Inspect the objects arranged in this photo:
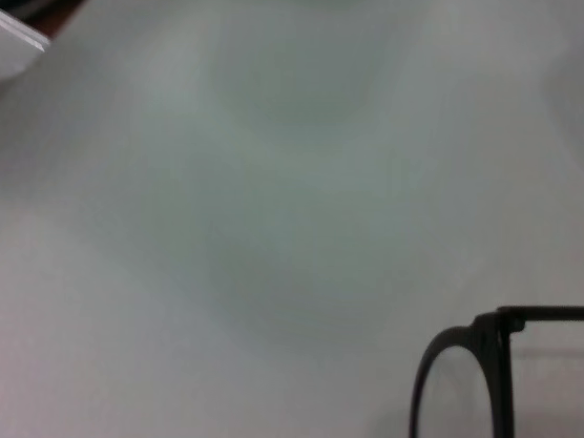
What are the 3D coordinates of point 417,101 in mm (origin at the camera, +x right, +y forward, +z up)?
(52, 265, 49)

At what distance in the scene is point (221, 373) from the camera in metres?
0.23

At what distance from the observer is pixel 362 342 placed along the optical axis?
23.8 centimetres

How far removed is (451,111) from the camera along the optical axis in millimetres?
266

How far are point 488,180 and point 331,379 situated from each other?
0.10 m

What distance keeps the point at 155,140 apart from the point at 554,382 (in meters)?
0.18

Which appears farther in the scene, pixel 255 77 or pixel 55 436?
pixel 255 77

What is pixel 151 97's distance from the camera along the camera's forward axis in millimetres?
244

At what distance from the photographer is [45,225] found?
0.741 ft

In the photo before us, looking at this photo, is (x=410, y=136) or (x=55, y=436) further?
(x=410, y=136)

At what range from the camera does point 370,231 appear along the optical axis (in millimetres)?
249

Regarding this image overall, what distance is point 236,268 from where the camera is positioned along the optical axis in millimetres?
236

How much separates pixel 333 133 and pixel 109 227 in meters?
0.09

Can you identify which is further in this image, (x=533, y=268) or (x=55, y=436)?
(x=533, y=268)

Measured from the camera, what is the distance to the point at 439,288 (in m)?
0.25

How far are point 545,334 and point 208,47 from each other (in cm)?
17.5

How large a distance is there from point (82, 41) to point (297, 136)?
90mm

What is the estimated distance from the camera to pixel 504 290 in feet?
0.83

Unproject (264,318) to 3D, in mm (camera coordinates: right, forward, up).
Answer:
(-10, 233, -37)

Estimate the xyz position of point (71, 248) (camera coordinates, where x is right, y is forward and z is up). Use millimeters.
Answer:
(-78, 226, -10)

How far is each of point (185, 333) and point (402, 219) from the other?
9.5cm
